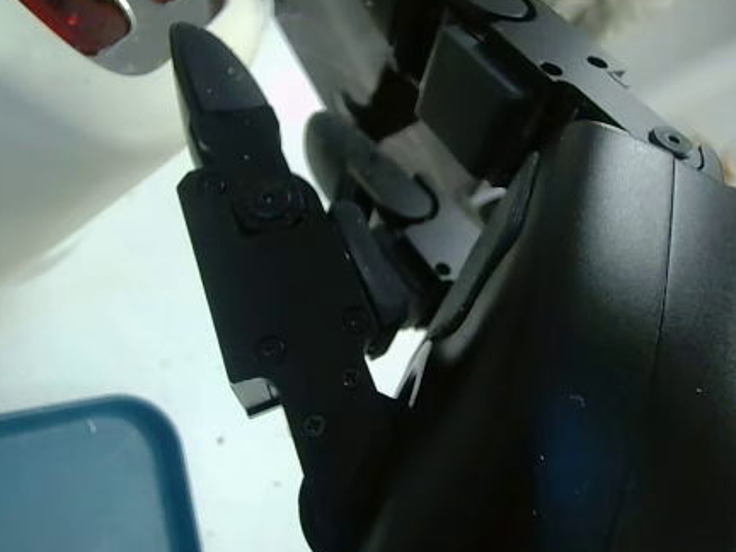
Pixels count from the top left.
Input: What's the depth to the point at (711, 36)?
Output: Estimated at 279.0 cm.
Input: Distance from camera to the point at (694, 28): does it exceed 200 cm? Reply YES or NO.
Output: YES
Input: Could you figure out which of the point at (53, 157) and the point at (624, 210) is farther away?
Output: The point at (53, 157) is the more distant one.
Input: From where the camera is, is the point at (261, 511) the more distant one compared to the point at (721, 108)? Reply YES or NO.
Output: NO
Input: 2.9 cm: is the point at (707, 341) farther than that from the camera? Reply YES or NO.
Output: YES
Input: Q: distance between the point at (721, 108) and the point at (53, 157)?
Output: approx 348.8 cm
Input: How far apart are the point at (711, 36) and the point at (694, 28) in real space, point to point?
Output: Around 11.0 cm, point to point.
